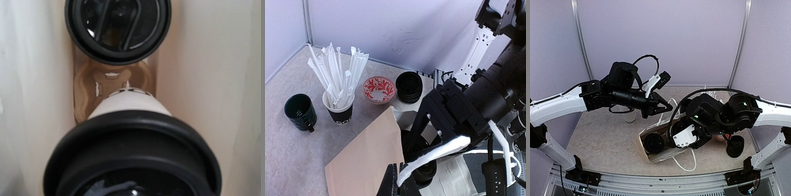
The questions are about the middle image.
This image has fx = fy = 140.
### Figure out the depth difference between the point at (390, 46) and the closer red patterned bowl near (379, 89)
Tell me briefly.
Estimated 14.6 cm.

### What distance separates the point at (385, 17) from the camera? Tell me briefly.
56.7 cm, roughly.

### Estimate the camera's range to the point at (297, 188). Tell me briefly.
About 27.7 cm from the camera.

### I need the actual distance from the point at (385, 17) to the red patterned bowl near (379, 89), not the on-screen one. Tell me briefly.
They're about 32.3 cm apart.

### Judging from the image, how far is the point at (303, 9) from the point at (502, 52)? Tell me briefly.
My estimate is 102.5 cm.

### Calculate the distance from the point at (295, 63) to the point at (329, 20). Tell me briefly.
Around 27.3 cm.

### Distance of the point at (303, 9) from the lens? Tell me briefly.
Around 54.2 cm.

